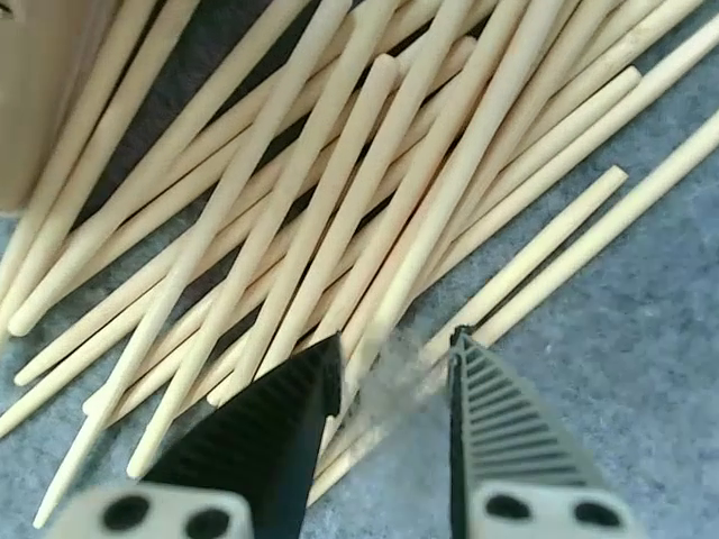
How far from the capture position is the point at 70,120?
0.397 ft

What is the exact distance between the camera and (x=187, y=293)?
14.5 centimetres

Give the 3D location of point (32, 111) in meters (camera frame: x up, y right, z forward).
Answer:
(0.035, -0.072, 0.112)

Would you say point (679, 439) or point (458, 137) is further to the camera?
point (679, 439)

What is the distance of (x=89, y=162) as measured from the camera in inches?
4.90

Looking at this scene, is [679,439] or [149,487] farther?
[679,439]

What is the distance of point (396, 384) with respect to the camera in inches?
5.93

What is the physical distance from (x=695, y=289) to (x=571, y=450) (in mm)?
71

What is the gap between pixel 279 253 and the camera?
13.4cm

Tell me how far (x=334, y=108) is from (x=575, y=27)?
0.178 feet

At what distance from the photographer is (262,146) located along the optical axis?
0.400ft

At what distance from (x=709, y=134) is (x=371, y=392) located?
10.8 centimetres

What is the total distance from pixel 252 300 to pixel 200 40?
0.07 meters

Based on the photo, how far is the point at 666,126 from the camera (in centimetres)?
11.6

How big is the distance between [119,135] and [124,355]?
0.06m

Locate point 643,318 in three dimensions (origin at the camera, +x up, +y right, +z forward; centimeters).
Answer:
(-1.3, 7.5, 13.5)

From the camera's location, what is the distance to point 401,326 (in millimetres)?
144

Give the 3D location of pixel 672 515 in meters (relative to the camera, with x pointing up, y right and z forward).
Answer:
(-0.077, 0.098, 0.159)

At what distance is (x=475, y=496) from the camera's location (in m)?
0.08

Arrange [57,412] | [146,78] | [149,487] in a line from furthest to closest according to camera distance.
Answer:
[57,412] → [146,78] → [149,487]

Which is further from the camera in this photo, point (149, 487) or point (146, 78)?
point (146, 78)

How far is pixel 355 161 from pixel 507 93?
3.8 cm

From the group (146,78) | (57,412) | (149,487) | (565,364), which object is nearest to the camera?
(149,487)
